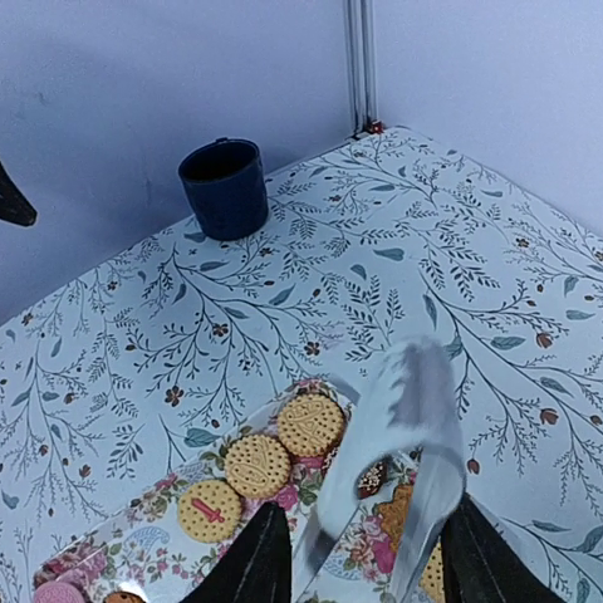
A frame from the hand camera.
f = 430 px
In camera depth, does carrying the blue mug to the flowered tray at 138,553 take it farther from the lens or closer to the lens?
closer
Look at the flowered tray at 138,553: is the blue mug to its left or its right in the photo?
right
Down or up in the image: which way moves the gripper toward the flowered tray at 138,553?
down
